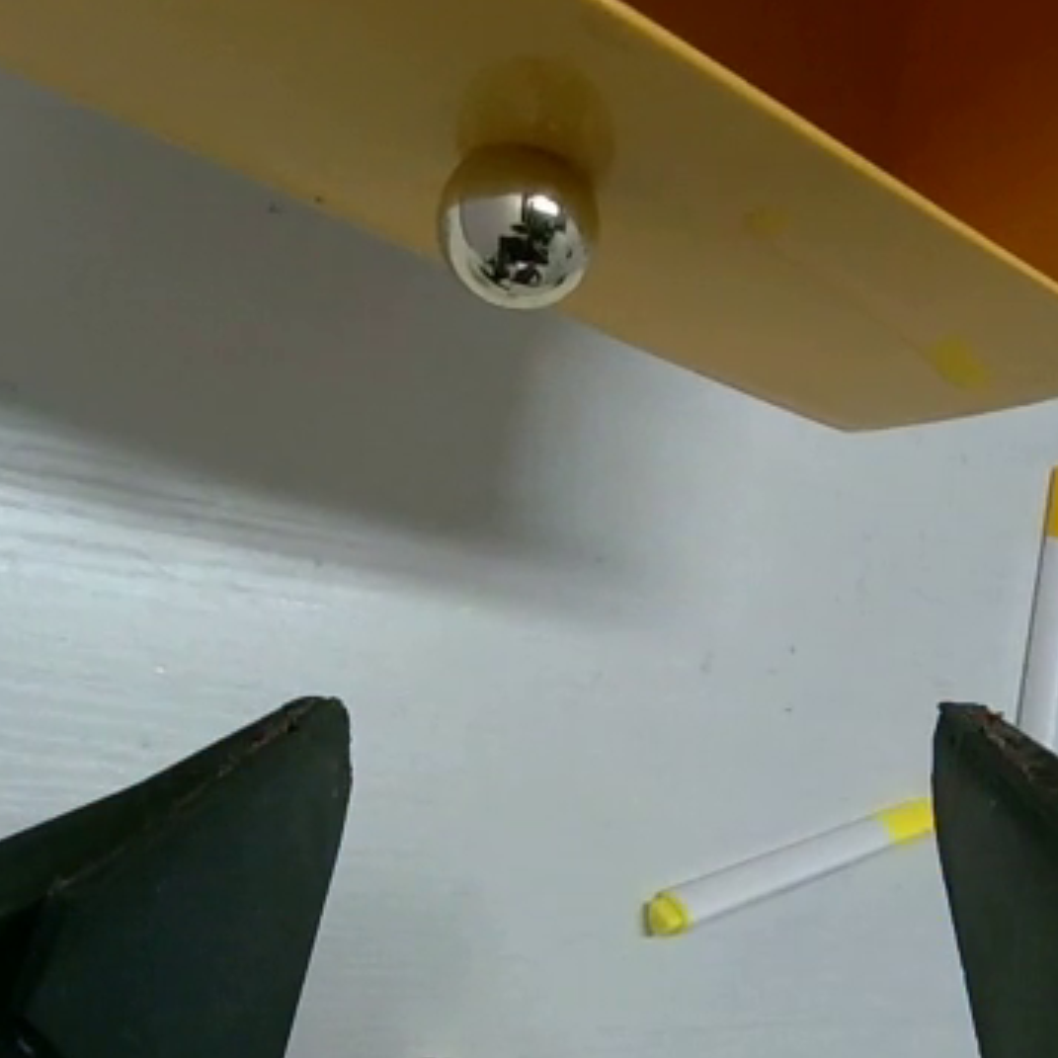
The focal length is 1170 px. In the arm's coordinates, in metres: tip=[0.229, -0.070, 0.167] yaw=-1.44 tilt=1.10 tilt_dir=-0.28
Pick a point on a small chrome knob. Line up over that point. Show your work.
Small chrome knob: at (517, 220)
Going straight down, the gripper lands at: (243, 703)
Gap right in the image ≈ -0.009 m (as if seen from straight overhead; perspective puts the point's pixel right of the landing spot)
Gap up in the image ≈ 0.070 m
Image right, in the arm's axes = (cos(yaw), sin(yaw)) = (cos(-1.44), sin(-1.44)) = (0.130, -0.991)
Image up, in the arm's axes = (-sin(yaw), cos(yaw)) = (0.991, 0.130)
Move = gap right × image right + gap up × image up = -0.009 × (0.130, -0.991) + 0.070 × (0.991, 0.130) = (0.068, 0.018) m
Goal = tip + move = (0.229, -0.070) + (0.068, 0.018) = (0.297, -0.052) m
Length of the move = √(0.068² + 0.018²) = 0.070 m
Lined up before the move (within 0.02 m)? 0.070 ≥ 0.02, so no
